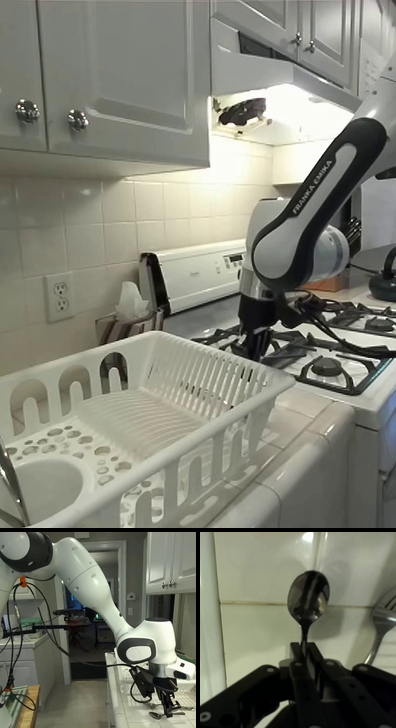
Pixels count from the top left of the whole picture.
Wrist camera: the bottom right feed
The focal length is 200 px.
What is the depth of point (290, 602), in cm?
16.2
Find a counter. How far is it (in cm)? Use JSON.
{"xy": [252, 638], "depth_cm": 19.8}
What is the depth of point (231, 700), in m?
0.094
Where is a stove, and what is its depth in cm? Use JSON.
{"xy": [204, 621], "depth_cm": 19.0}
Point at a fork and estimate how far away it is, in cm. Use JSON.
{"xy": [386, 618], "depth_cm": 18.1}
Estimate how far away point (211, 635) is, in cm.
19.8
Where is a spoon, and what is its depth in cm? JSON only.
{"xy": [309, 594], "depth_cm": 15.4}
